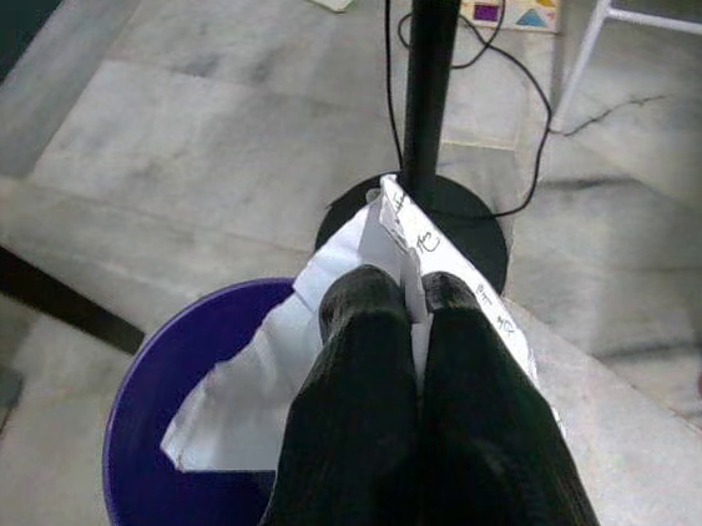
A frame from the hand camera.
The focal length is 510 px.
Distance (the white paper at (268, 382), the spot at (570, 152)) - 79.4cm
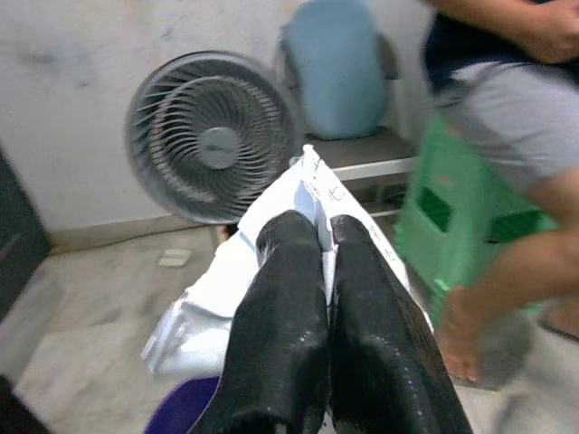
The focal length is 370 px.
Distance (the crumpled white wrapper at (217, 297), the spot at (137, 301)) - 120.4cm
